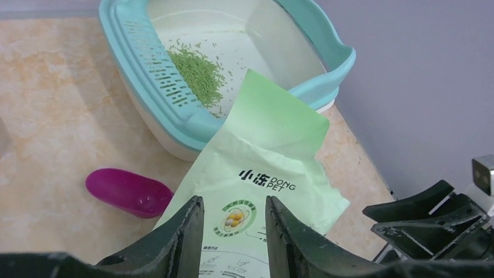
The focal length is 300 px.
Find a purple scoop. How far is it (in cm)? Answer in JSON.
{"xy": [125, 189], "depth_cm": 42.6}
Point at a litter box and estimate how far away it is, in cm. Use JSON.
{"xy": [273, 37], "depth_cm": 75.2}
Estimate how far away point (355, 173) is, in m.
0.768
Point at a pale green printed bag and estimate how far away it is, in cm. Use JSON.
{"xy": [256, 163], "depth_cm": 26.3}
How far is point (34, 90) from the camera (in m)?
0.451
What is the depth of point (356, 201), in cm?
73.0
